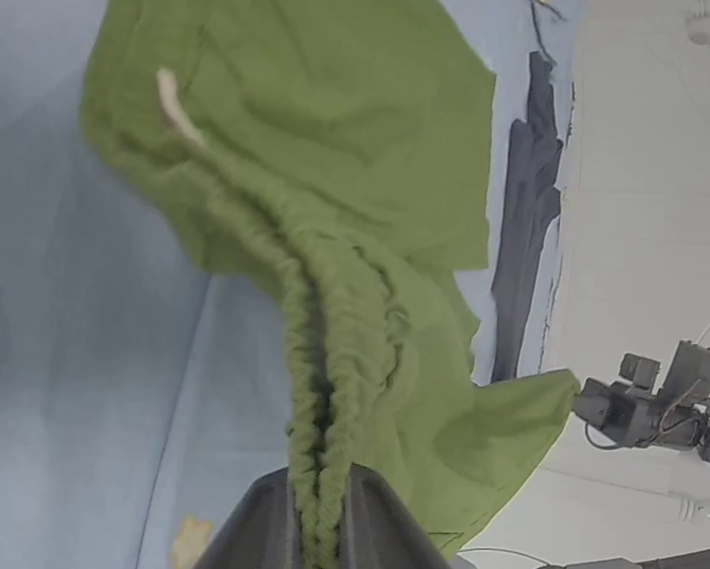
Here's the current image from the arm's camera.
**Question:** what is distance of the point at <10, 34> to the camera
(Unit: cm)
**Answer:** About 11.6 cm from the camera.

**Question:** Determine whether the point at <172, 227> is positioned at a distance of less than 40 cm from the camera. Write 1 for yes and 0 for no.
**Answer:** 1

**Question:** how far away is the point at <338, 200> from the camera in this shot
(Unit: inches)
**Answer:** Roughly 11.1 in.

